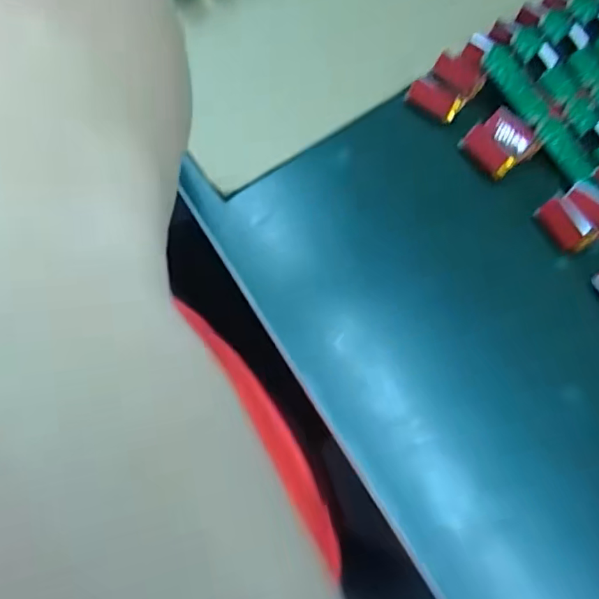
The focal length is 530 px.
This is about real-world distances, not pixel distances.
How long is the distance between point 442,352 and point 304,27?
0.252 meters

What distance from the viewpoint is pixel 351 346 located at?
0.323m

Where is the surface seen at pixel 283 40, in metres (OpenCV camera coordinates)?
(-0.012, -0.189, 0.390)

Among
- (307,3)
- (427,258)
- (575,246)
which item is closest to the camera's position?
(575,246)

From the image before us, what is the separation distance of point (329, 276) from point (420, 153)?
0.086m

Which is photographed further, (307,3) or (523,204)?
(307,3)

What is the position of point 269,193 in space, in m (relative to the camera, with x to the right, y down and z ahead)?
(-0.016, -0.059, 0.297)

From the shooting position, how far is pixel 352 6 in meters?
0.384

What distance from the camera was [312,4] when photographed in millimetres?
370

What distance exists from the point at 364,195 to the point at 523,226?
0.087m

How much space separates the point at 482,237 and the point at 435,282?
1.39 inches

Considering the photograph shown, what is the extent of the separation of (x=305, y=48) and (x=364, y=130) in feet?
0.467

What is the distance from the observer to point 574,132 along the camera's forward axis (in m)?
0.293

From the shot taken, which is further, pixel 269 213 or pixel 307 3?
pixel 307 3

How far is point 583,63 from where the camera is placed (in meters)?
0.298

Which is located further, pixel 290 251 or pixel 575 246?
pixel 290 251

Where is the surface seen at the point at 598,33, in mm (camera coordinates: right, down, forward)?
(164, -146, 292)

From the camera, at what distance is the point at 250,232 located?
30.5cm

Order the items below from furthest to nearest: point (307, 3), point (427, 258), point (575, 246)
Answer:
point (307, 3) > point (427, 258) > point (575, 246)

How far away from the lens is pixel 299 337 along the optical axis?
1.067 feet

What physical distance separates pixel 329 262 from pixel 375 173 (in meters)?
0.056

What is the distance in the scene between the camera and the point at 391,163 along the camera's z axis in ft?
0.978

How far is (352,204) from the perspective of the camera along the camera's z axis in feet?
0.983
